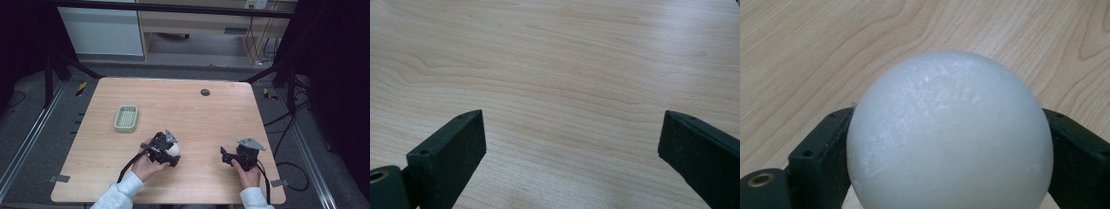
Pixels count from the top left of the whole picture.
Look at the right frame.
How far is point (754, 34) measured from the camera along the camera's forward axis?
18.3cm

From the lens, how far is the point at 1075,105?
0.159m

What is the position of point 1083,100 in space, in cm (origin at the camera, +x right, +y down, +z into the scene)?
(9.7, -0.2, 16.0)

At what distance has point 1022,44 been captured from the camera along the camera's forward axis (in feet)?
0.570

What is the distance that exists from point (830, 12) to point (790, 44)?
0.122 ft

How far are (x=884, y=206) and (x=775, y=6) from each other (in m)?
0.189

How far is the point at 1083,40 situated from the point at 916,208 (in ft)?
0.547

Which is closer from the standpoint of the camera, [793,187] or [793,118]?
[793,187]

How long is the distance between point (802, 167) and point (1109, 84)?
0.178 metres

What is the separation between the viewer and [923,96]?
0.072m

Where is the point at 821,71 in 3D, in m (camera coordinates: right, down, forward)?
(-0.070, -0.023, 0.172)

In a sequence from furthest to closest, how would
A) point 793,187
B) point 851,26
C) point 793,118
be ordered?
point 851,26 → point 793,118 → point 793,187

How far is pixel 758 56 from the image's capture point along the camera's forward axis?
177 mm

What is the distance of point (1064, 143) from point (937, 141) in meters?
0.041

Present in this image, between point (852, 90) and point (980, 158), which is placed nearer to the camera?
point (980, 158)

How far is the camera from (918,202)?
0.219 feet

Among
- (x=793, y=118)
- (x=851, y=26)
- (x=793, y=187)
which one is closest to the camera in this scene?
(x=793, y=187)

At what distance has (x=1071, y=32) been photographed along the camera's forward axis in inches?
6.92

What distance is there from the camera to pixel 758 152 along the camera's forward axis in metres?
0.154

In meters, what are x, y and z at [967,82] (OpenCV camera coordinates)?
(0.012, -0.006, 0.073)

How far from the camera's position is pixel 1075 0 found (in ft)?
0.604

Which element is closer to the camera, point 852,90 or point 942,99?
point 942,99
